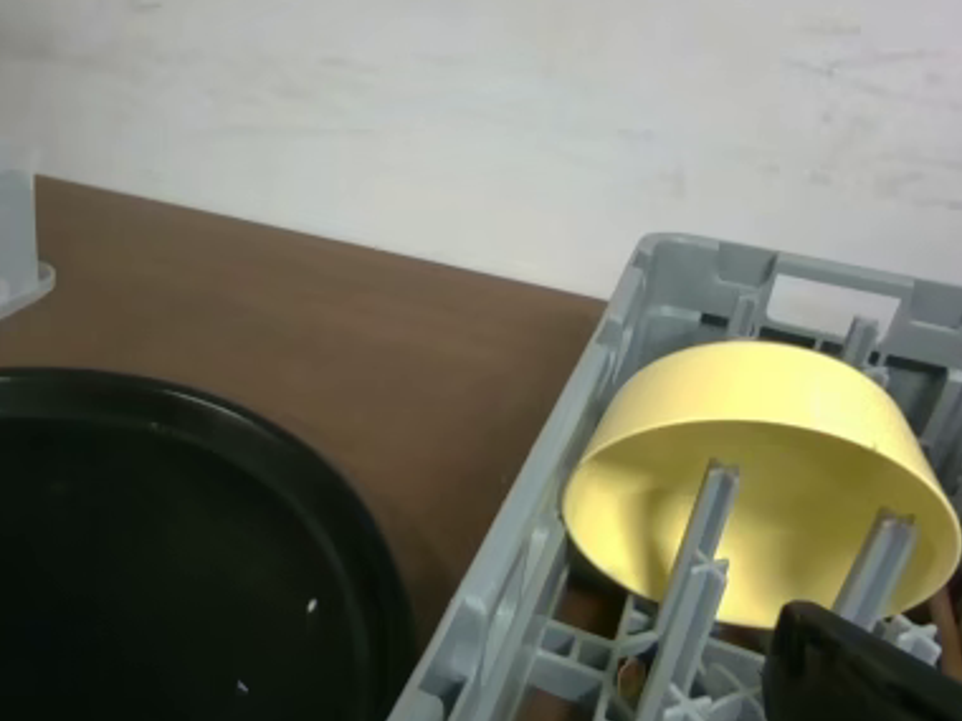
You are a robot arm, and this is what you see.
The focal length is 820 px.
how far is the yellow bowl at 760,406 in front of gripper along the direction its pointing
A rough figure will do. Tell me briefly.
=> About 14 cm along the axis.
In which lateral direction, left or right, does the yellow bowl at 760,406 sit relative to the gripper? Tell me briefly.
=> Right for the yellow bowl at 760,406.
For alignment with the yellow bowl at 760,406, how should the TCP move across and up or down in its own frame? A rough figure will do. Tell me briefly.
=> Move the gripper 11 cm right and 5 cm down.
